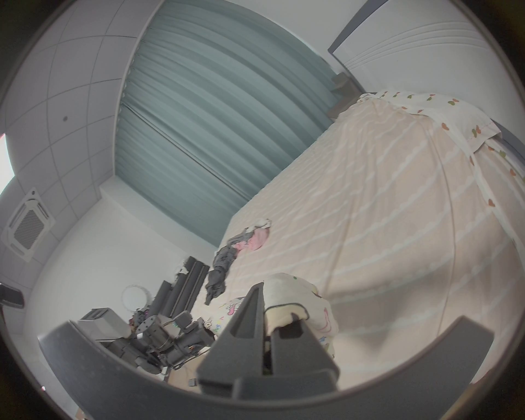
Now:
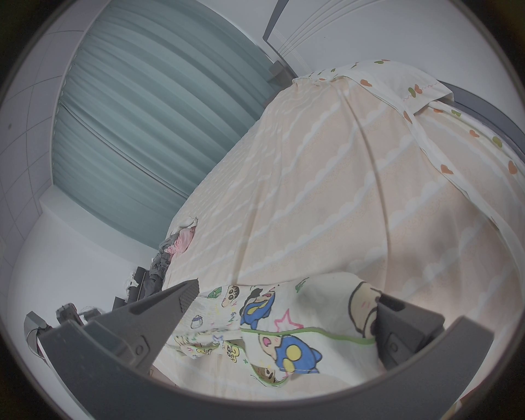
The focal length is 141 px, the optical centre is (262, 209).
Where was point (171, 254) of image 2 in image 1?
[238, 250]
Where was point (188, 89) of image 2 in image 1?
[255, 97]
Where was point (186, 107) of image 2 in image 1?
[254, 114]
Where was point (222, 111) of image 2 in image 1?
[289, 120]
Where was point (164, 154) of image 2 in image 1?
[230, 157]
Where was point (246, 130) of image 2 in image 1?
[312, 139]
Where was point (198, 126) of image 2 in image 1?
[265, 133]
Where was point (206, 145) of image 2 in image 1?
[272, 151]
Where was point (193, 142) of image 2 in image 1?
[260, 147]
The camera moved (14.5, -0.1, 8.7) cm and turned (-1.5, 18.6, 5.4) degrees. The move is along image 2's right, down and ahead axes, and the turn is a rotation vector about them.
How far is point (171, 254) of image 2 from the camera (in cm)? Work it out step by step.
Same point in image 1: (238, 250)
Lens distortion: too large to triangulate
Estimated depth ≈ 80.5 cm
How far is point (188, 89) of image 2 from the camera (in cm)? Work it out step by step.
Same point in image 1: (255, 97)
Lens distortion: too large to triangulate
Estimated depth ≈ 93.8 cm
